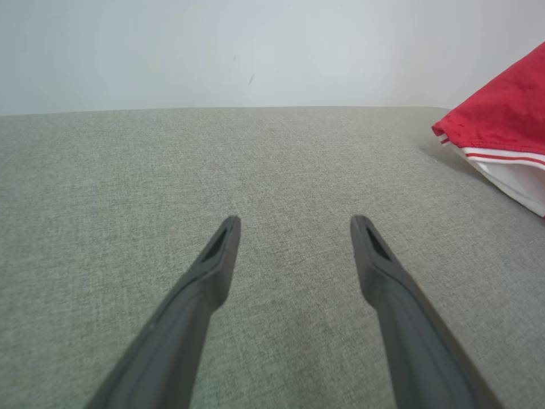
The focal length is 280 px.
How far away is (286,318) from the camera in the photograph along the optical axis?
0.446 ft

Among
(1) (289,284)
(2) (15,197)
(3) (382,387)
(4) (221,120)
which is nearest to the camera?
(3) (382,387)

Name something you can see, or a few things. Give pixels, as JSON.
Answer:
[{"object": "striped hem", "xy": [542, 165]}]

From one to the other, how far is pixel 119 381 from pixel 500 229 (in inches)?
10.95

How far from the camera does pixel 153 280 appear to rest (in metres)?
0.140

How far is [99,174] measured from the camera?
198 millimetres

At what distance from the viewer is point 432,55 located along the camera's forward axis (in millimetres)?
640

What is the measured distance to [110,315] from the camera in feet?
0.411

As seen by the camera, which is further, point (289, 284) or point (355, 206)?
point (355, 206)

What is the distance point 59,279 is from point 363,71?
2.134 feet

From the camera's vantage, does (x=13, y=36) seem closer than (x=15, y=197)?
No

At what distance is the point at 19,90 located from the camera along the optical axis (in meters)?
0.399

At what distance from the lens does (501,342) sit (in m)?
0.145

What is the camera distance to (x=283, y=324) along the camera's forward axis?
0.134 m

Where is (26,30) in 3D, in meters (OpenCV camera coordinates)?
(-0.335, -0.237, 0.365)

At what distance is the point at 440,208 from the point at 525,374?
0.129 m

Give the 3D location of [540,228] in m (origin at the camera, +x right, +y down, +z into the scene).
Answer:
(0.248, 0.023, 0.235)

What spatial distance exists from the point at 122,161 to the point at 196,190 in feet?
0.218
